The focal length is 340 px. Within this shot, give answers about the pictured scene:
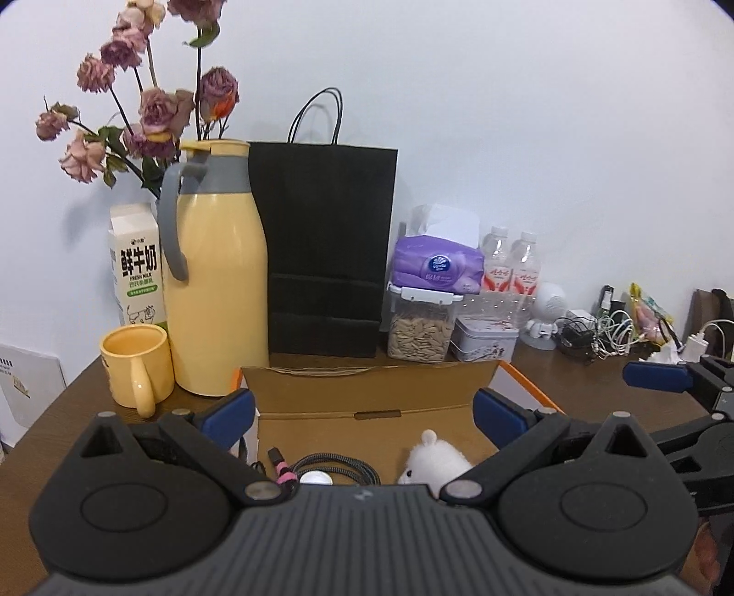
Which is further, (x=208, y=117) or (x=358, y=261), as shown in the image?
(x=358, y=261)

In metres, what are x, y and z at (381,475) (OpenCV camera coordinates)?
(0.017, 0.168, 0.311)

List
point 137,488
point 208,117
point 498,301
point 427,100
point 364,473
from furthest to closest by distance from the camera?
point 498,301
point 427,100
point 208,117
point 364,473
point 137,488

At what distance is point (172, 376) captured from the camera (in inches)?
15.34

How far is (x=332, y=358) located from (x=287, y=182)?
28.1cm

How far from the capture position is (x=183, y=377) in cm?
39.1

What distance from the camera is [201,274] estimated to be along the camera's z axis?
347 mm

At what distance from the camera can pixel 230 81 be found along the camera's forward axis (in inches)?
13.64

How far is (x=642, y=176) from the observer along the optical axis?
1.944 ft

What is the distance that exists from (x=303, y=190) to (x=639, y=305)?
2.669 ft

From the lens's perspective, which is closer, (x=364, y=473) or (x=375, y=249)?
(x=364, y=473)

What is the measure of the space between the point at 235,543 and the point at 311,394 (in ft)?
1.120

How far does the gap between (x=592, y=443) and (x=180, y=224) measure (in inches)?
15.59

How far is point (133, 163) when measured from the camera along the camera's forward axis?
41.9 centimetres

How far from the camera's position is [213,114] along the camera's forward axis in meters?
0.314

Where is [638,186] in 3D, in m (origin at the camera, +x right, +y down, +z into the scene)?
(0.673, -0.295, 0.600)

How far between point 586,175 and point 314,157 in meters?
0.574

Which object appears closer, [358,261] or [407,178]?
[358,261]

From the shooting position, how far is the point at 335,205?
480 millimetres

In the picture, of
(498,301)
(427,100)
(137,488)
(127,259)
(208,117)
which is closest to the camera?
(137,488)

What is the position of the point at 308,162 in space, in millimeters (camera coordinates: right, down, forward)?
(-81, -209, 462)

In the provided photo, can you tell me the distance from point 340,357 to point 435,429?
0.213 metres

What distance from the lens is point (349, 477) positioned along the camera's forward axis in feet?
1.003
